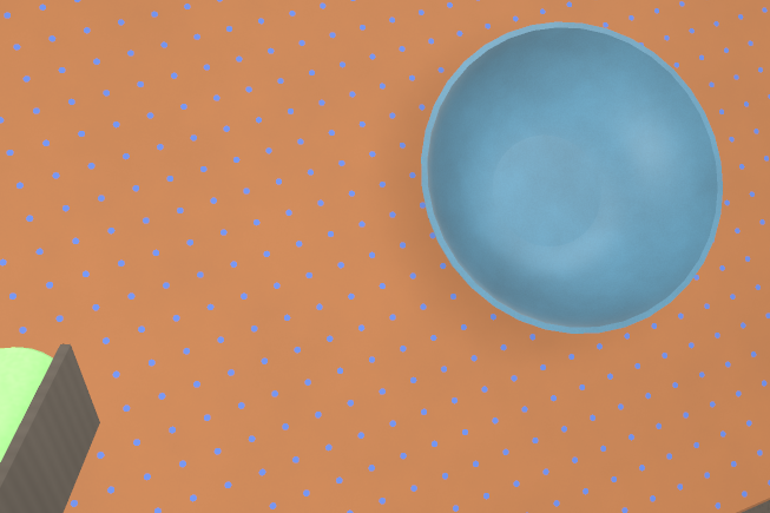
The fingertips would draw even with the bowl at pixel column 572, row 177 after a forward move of 0.286 metres.
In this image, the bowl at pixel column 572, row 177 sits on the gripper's right.
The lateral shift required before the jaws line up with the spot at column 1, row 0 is 0.224 metres left.
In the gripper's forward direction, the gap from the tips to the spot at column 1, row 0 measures 0.310 metres.
